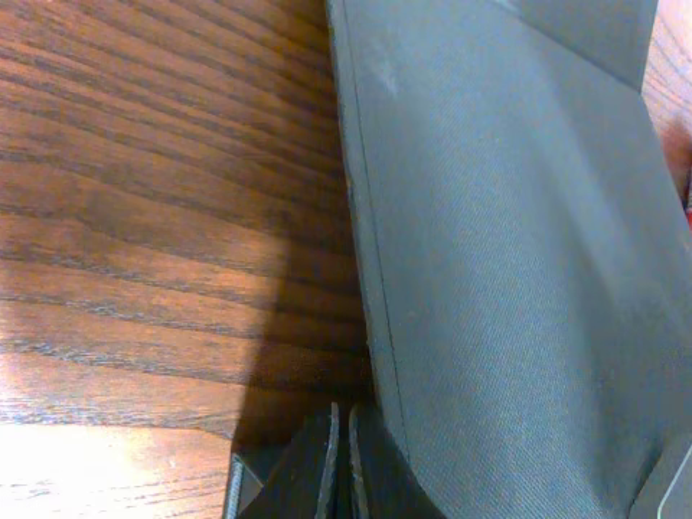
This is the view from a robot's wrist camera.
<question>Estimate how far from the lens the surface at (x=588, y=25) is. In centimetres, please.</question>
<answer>20.8 cm</answer>
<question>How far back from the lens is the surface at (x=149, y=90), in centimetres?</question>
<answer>11.7 cm</answer>
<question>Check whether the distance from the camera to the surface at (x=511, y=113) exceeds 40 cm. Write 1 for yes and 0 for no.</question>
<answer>0</answer>
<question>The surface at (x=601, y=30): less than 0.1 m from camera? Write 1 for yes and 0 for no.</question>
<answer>0</answer>
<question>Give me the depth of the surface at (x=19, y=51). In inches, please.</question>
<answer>4.0 in</answer>
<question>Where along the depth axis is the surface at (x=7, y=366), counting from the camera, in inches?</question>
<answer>4.3 in</answer>
